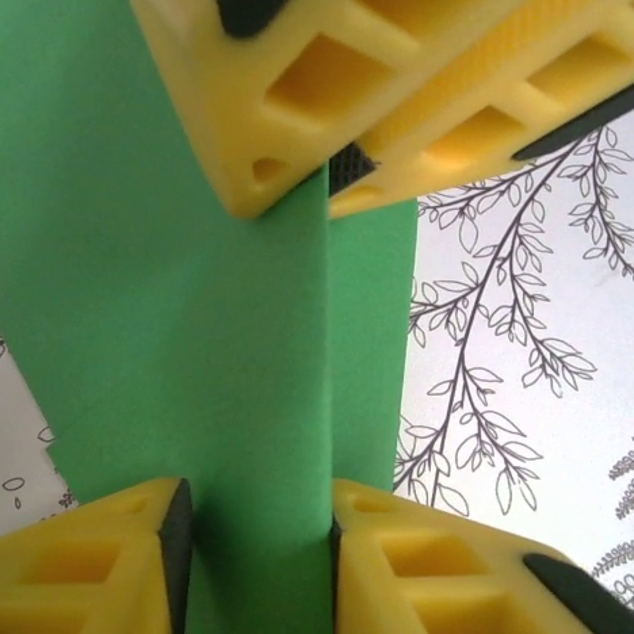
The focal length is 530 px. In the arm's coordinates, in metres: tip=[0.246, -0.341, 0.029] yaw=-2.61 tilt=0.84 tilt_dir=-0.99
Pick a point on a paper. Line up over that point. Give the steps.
Paper: pixel (141, 294)
Spot straight below the gripper: (250, 502)
Offset right in the image ≈ -0.021 m
Offset up in the image ≈ 0.040 m
Image right, in the arm's axes = (cos(yaw), sin(yaw)) = (cos(-2.61), sin(-2.61)) = (-0.862, -0.507)
Image up, in the arm's axes = (-sin(yaw), cos(yaw)) = (0.507, -0.862)
Move = offset right × image right + offset up × image up = -0.021 × (-0.862, -0.507) + 0.040 × (0.507, -0.862) = (0.038, -0.024) m
Goal = tip + move = (0.246, -0.341) + (0.038, -0.024) = (0.284, -0.365) m
Length of the move = √(0.038² + (-0.024)²) = 0.045 m
Already lined up (within 0.02 m)? 0.045 ≥ 0.02, so no
